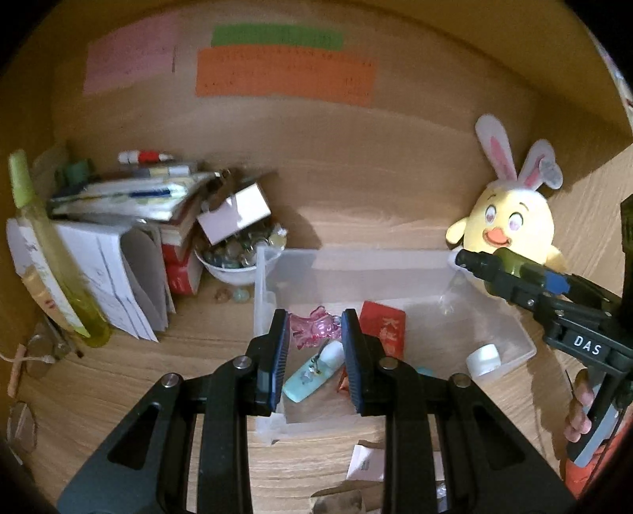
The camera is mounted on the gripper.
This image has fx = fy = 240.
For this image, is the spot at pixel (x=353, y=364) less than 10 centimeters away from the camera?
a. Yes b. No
a. Yes

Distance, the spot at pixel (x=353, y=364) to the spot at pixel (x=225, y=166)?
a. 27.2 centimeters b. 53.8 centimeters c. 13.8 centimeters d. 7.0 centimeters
a. 27.2 centimeters

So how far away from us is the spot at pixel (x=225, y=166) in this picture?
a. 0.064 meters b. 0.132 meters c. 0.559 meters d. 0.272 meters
d. 0.272 meters

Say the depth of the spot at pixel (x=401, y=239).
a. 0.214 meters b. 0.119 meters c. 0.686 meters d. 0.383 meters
d. 0.383 meters

